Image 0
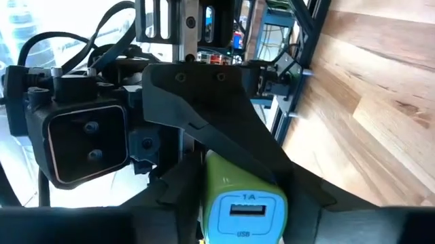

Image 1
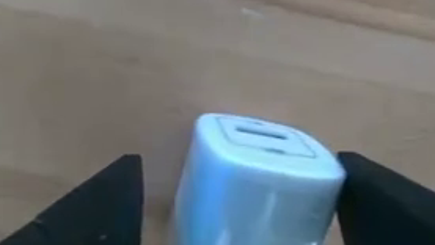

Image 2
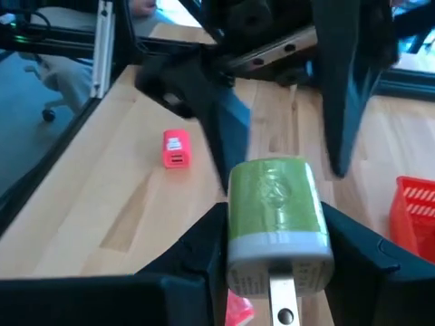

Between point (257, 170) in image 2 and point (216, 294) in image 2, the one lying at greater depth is point (257, 170) in image 2.
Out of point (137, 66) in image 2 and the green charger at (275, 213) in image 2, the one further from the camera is point (137, 66) in image 2.
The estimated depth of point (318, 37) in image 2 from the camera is 5.0 in.
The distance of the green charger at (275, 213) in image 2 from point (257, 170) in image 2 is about 0.7 in.
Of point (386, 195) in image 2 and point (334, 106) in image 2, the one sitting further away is point (386, 195) in image 2.
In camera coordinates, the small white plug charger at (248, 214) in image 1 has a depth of 3.5 in.
